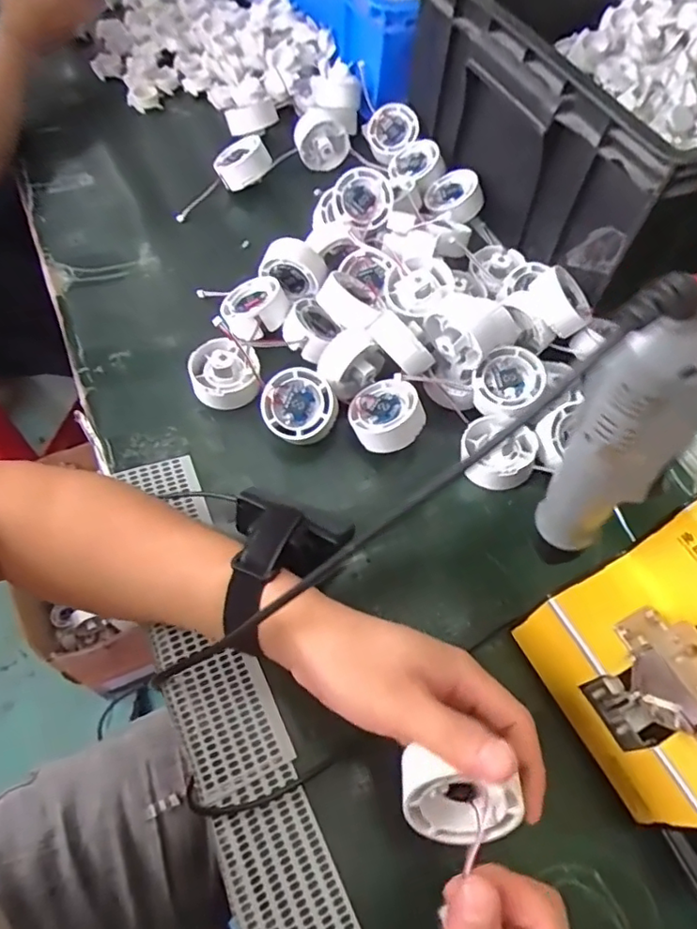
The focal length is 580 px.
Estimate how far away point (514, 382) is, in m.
0.44
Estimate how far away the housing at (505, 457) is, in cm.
43.5
